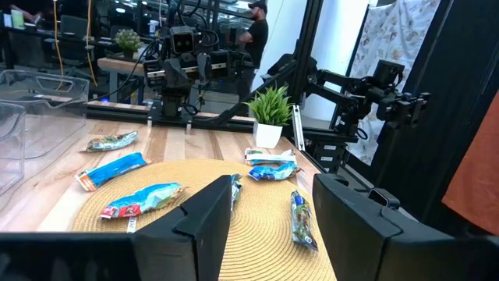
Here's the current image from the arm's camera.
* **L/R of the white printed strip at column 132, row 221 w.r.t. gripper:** Left
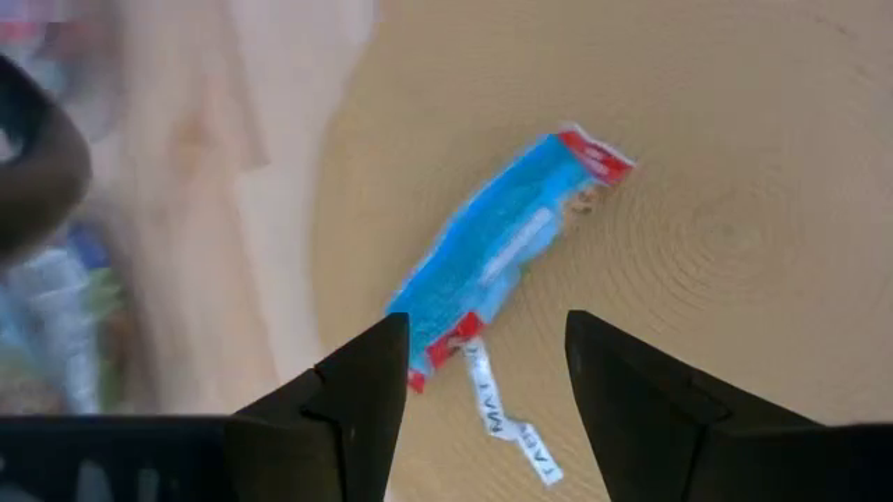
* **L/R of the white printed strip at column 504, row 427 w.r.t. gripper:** Right
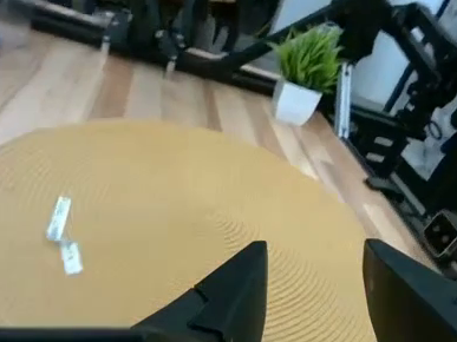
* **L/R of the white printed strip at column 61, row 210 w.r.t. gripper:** Left
